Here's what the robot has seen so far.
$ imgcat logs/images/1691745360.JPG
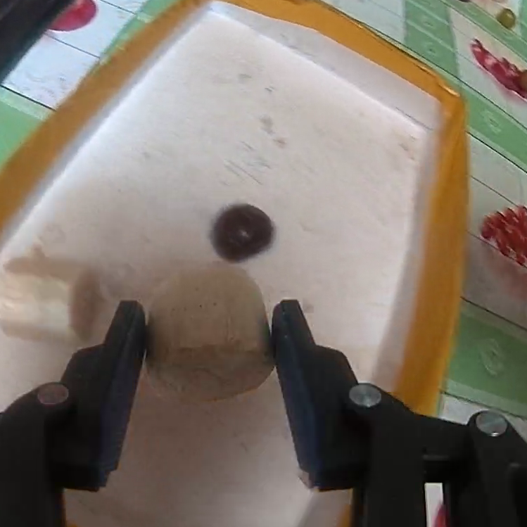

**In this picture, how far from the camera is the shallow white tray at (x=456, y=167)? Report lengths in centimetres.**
I'd estimate 21.5 cm.

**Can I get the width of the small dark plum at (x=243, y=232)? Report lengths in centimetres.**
It's about 2.9 cm across.

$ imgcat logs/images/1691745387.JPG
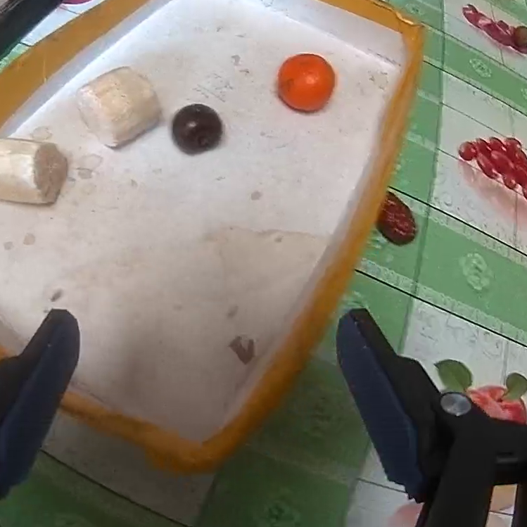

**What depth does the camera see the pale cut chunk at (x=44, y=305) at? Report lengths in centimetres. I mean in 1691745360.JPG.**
Close to 14.4 cm.

